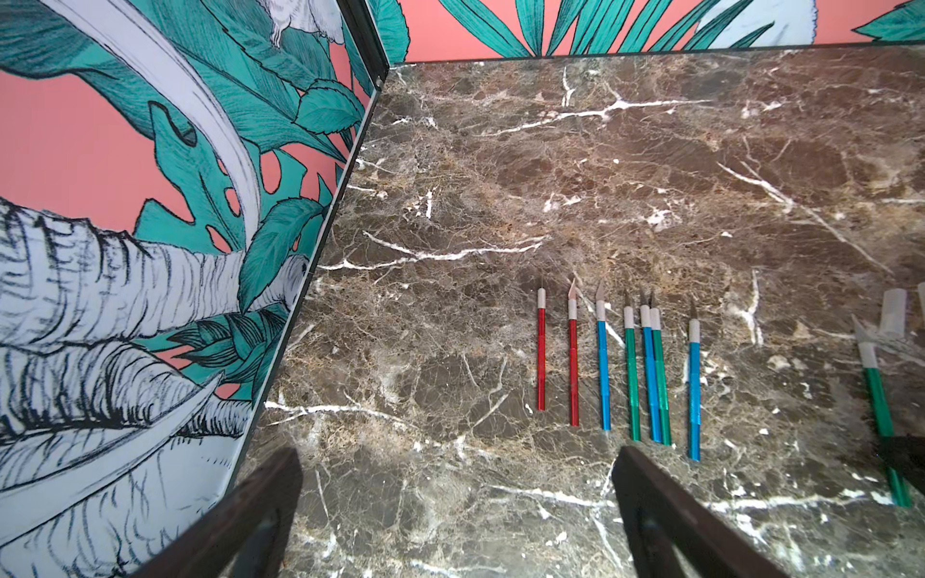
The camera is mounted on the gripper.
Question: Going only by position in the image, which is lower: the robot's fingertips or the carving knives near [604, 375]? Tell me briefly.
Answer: In the image, the robot's fingertips appear lower than the carving knives near [604, 375].

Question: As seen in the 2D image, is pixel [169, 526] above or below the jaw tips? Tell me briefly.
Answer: In the 2D image, pixel [169, 526] is below the jaw tips.

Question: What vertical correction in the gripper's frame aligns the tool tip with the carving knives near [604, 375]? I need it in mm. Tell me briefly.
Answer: The gripper should go 124 mm down.

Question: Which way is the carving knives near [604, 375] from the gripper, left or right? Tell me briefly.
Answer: Right, I think.

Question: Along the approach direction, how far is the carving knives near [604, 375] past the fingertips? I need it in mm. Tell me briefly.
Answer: That'd be 172 mm.

